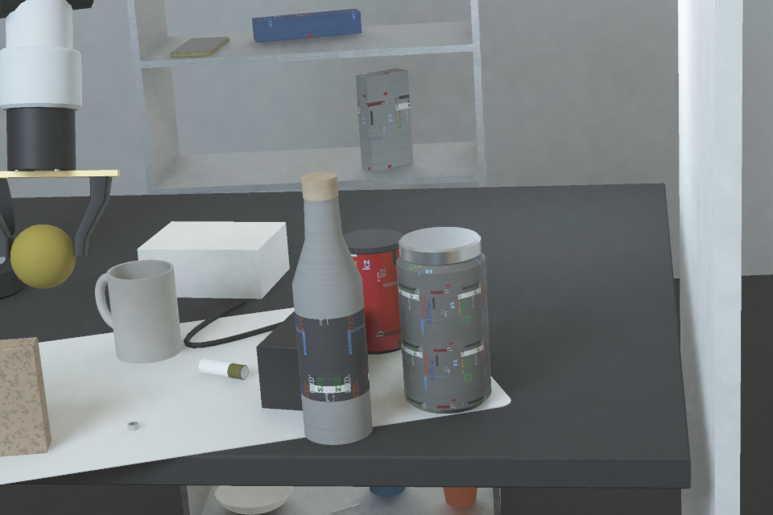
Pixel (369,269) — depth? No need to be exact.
1.5 m

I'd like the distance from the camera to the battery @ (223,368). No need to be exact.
1.5 m

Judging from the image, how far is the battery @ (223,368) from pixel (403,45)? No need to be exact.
1.4 m

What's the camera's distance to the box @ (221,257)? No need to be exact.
1.7 m

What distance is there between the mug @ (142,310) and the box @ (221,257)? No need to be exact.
0.2 m

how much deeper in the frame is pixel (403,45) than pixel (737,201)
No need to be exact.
1.6 m

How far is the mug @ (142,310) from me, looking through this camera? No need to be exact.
1.6 m

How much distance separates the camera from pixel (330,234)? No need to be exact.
1.3 m

